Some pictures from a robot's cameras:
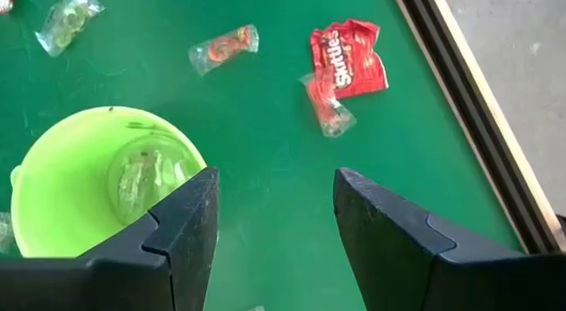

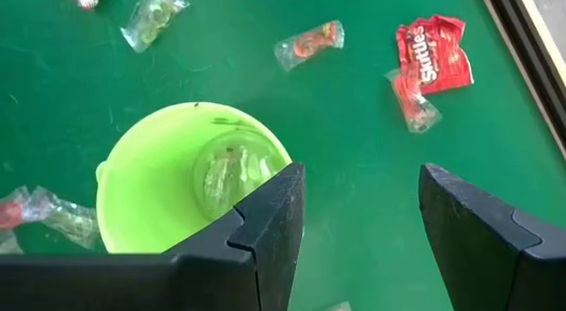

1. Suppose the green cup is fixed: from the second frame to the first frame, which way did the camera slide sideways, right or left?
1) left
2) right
2
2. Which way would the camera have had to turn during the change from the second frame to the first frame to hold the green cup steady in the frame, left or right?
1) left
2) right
1
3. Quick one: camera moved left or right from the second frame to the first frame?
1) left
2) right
2
